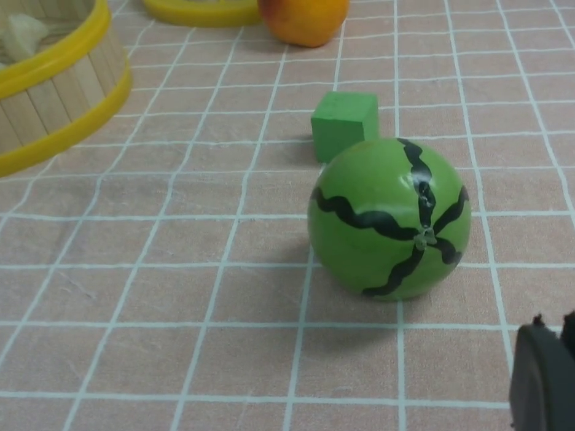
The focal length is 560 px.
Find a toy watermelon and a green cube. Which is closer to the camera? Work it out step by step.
Toy watermelon: at (388, 207), depth: about 22.5 cm
Green cube: at (344, 118), depth: about 33.5 cm
Depths: 22.5 < 33.5
Answer: toy watermelon
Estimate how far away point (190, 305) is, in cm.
28.3
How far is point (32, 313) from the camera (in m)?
0.29
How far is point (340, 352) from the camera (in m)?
0.26
